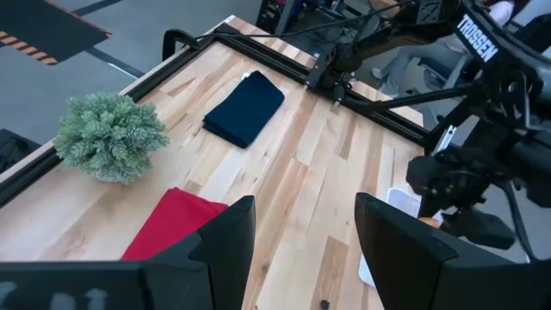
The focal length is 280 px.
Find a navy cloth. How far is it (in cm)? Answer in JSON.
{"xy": [236, 120], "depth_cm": 65.6}
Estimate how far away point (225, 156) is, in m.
0.601
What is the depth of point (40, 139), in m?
1.374
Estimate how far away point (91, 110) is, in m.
0.404
